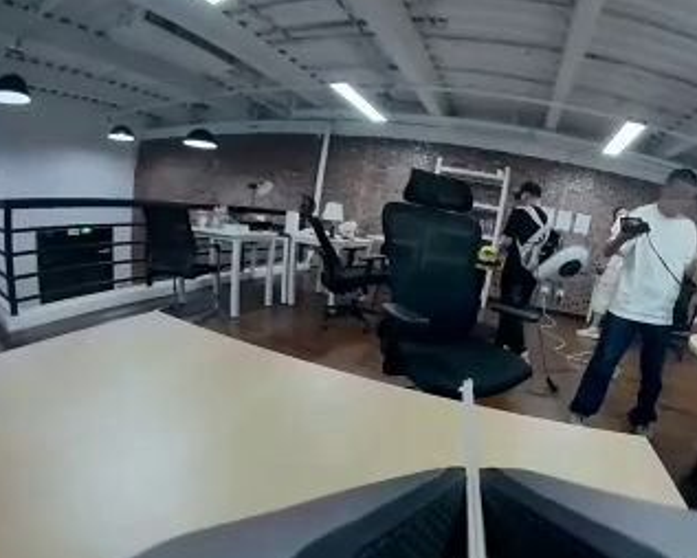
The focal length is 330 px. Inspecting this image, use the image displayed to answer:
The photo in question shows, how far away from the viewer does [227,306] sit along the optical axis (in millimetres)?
3351

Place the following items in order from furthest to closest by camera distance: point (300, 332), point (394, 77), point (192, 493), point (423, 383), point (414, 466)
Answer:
point (394, 77) > point (300, 332) > point (423, 383) > point (414, 466) > point (192, 493)

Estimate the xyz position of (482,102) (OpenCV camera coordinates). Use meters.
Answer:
(1.640, -2.418, 3.909)

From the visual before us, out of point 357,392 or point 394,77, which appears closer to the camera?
point 357,392

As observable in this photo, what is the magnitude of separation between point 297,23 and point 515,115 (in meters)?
2.965

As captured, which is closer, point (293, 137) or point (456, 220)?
point (456, 220)

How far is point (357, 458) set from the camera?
0.337m

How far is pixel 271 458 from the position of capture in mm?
333

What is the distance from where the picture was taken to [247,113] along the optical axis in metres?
5.551

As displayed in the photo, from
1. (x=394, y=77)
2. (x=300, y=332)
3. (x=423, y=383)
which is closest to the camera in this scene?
(x=423, y=383)

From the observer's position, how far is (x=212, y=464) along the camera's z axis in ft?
1.037

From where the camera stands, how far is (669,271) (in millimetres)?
1146

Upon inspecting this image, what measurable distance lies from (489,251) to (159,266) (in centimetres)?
289.6

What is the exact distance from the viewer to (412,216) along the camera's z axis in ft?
4.468

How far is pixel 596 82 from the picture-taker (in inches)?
98.51

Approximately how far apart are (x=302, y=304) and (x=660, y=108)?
456.7 cm

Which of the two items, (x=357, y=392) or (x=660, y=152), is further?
(x=660, y=152)

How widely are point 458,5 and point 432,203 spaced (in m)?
2.210

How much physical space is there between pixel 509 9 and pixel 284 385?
3128 mm

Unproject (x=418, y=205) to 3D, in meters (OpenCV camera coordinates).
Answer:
(0.289, -0.319, 1.391)

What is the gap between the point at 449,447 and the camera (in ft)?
1.155

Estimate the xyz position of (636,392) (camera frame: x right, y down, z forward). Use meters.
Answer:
(2.176, 0.897, 1.835)

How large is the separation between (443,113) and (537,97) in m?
1.332
